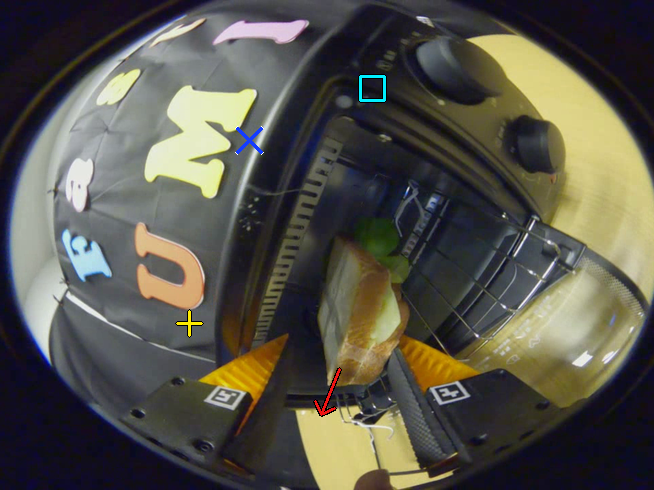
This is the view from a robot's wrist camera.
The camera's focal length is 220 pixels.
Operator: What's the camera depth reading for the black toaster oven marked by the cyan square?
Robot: Somewhere near 2.0 inches.
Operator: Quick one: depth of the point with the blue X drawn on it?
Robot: 18.6 inches.
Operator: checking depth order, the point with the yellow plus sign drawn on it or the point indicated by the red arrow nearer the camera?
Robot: The point indicated by the red arrow is nearer.
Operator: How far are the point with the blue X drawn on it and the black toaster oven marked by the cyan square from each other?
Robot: Best guess: 20.7 inches.
